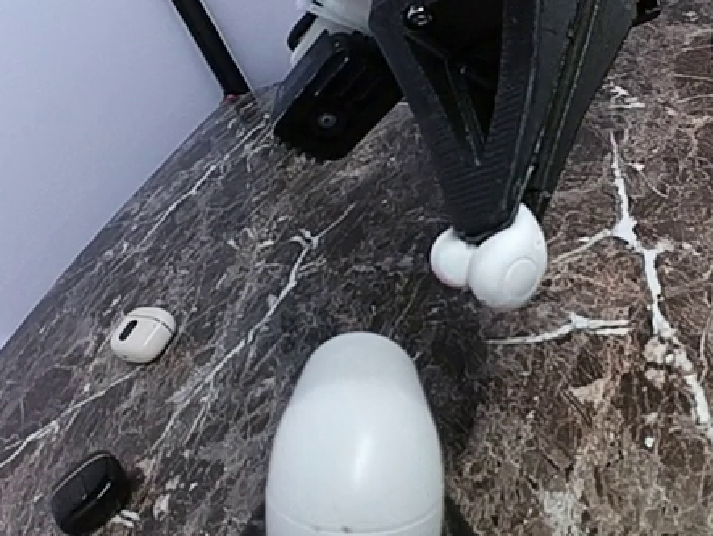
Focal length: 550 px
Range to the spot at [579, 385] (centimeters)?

~22.3 centimeters

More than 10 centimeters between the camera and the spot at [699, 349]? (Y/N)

Y

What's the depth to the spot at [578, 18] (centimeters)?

~11.6 centimeters

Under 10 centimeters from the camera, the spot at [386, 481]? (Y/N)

Y

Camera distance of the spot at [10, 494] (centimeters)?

~32.5 centimeters

